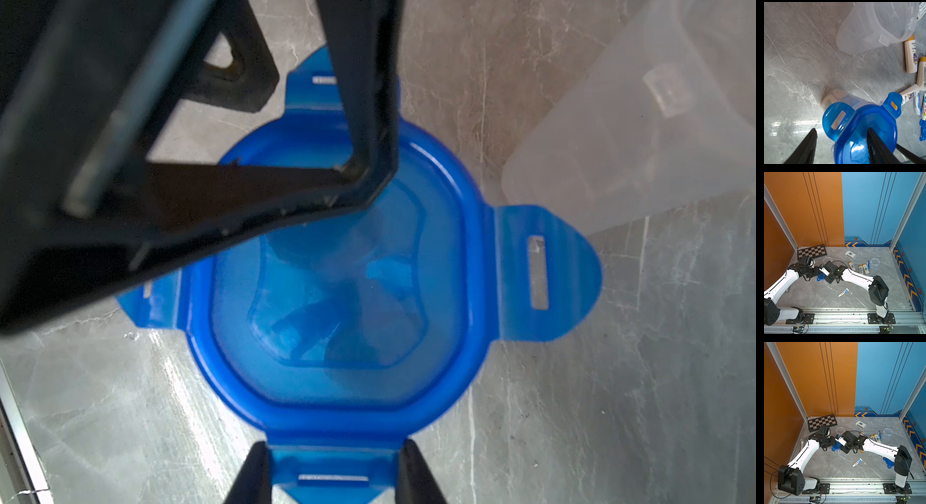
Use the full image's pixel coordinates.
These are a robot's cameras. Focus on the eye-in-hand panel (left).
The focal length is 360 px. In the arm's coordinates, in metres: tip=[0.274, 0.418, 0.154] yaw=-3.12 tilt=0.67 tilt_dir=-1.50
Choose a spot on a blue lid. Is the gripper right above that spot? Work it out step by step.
Blue lid: pixel (338, 286)
Going straight down, the gripper lands at: (336, 459)
Gap right in the picture: about 0.001 m
Gap up in the picture: about 0.041 m
Picture right, in the arm's axes = (cos(yaw), sin(yaw)) = (cos(-3.12), sin(-3.12)) = (-1.000, -0.022)
Picture up, in the arm's axes = (-sin(yaw), cos(yaw)) = (0.022, -1.000)
Move = gap right * picture right + gap up * picture up = 0.001 * (-1.000, -0.022) + 0.041 * (0.022, -1.000) = (0.000, -0.041) m
Goal = tip + move = (0.274, 0.418) + (0.000, -0.041) = (0.274, 0.377) m
Length of the move = sqrt(0.000^2 + (-0.041)^2) = 0.041 m
Lined up (within 0.02 m)? 0.041 >= 0.02, so no
